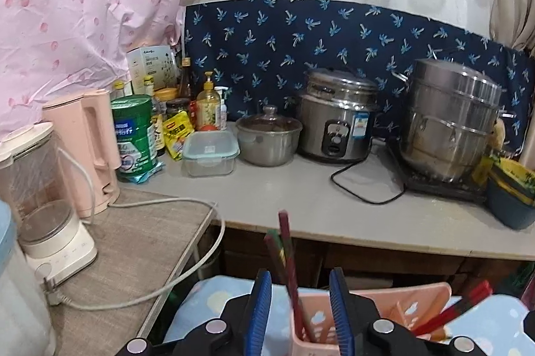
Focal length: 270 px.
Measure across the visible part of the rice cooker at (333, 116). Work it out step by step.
True size: about 22.1 cm
Endpoints: (298, 112), (374, 121)
Size in pixels = sqrt((374 - 298)^2 + (121 - 112)^2) = 77 px
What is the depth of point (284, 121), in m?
0.72
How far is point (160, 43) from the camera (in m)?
0.77
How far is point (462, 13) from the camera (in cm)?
75.5
